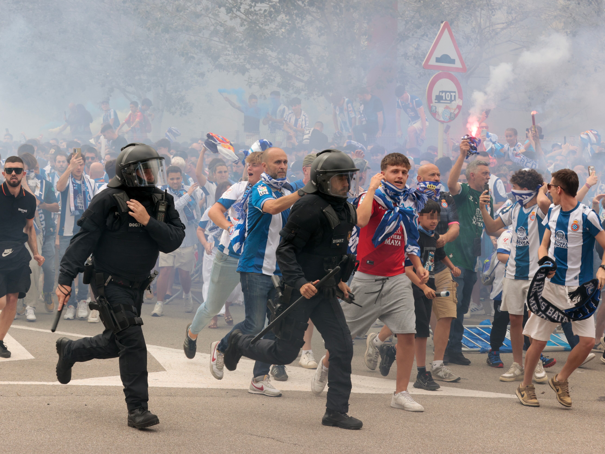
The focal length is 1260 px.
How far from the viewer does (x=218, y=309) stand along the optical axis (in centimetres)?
1202

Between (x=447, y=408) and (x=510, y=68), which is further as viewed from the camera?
(x=510, y=68)

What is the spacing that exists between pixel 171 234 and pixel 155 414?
1182 mm

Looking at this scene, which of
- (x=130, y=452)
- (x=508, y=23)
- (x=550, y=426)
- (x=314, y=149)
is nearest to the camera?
(x=130, y=452)

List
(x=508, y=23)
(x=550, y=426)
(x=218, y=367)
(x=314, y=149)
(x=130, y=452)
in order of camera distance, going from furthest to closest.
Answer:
(x=508, y=23) > (x=314, y=149) > (x=218, y=367) > (x=550, y=426) > (x=130, y=452)

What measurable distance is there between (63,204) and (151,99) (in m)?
31.1

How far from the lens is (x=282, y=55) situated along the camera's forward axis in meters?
38.9

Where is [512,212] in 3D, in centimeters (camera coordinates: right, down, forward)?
(208, -14, 1250)

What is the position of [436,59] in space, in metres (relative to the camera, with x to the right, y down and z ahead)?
(2.32, -2.90, 21.82)

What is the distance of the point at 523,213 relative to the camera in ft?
39.9

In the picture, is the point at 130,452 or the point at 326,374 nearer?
the point at 130,452

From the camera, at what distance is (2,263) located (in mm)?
12440

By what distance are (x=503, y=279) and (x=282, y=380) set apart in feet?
8.59

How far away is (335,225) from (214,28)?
31069 millimetres

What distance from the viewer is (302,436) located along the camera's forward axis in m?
7.93

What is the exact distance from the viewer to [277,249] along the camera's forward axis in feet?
27.7

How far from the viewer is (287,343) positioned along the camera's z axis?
28.4 ft

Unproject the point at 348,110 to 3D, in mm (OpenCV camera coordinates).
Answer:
(1365, -3417, 36953)

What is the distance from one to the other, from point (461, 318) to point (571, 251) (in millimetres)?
3719

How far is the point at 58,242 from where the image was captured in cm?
1834

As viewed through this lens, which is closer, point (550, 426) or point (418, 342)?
point (550, 426)

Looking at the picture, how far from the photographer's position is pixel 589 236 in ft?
33.3

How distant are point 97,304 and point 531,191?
544 centimetres
